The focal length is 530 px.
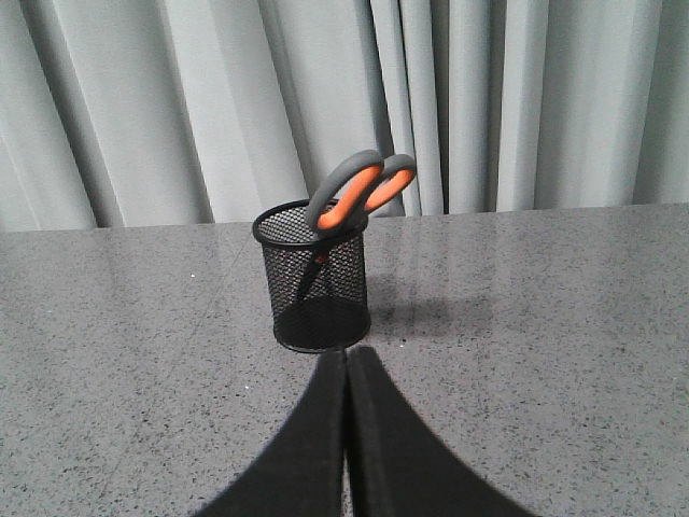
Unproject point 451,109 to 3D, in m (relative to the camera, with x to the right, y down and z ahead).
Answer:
(0.118, -0.159, 0.608)

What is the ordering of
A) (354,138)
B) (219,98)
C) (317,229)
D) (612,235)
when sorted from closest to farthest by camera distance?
(317,229) < (612,235) < (219,98) < (354,138)

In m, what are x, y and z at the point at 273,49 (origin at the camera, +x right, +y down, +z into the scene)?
(-0.087, -0.231, 0.617)

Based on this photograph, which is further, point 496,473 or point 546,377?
point 546,377

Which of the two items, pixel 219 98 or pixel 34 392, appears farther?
pixel 219 98

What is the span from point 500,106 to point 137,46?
42.3 cm

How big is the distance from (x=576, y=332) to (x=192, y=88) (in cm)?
48.5

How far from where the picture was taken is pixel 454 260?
20.88 inches

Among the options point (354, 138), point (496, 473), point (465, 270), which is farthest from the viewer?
point (354, 138)

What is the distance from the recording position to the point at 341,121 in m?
0.652

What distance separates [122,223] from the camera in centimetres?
71.6

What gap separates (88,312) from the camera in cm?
49.5

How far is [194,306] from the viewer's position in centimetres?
49.0

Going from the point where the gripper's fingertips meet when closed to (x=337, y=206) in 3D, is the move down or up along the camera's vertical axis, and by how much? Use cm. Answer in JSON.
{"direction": "up", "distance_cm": 5.9}

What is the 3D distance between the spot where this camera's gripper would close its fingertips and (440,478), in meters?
0.052

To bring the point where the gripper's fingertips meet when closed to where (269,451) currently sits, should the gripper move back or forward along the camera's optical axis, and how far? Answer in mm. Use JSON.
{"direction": "back", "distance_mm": 42}

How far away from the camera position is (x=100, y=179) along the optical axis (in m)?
0.695

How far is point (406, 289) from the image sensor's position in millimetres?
486

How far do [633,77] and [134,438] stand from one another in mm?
579

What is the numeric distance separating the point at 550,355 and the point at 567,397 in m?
0.044

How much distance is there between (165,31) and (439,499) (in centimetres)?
66.1

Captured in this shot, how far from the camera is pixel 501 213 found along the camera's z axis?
0.626 meters

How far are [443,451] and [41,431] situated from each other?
369 mm

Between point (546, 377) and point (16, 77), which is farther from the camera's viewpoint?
point (16, 77)

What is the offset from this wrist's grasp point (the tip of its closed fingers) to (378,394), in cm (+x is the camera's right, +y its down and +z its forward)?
(0.4, -0.7, -2.7)

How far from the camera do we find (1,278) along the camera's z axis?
57.8cm

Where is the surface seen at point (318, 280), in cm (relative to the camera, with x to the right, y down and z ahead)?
(-2.2, 2.4, 38.4)
